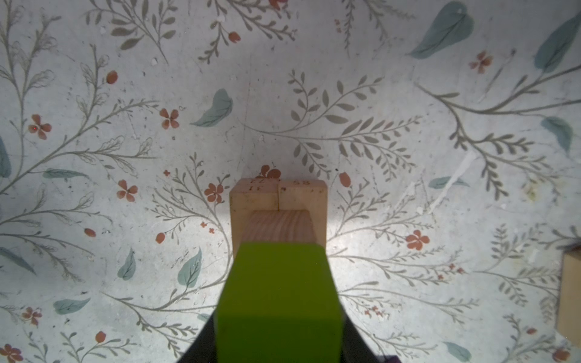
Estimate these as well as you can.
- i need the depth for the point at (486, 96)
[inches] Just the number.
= 4.5
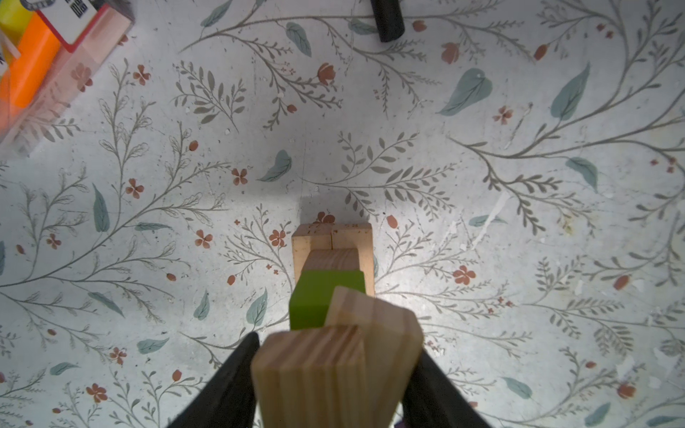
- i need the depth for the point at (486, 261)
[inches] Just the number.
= 6.6
